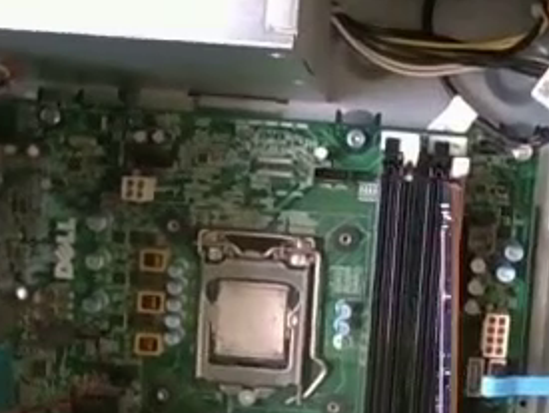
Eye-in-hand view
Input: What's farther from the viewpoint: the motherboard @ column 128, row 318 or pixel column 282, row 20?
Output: motherboard @ column 128, row 318
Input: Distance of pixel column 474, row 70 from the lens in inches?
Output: 13.4
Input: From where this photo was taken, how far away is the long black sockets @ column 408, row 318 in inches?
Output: 13.1
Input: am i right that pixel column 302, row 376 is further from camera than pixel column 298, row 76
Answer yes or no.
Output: yes
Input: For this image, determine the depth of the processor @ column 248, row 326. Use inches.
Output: 13.5
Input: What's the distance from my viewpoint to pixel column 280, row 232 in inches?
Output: 13.6
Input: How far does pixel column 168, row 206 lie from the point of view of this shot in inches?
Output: 13.9
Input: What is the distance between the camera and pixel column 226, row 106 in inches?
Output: 13.9
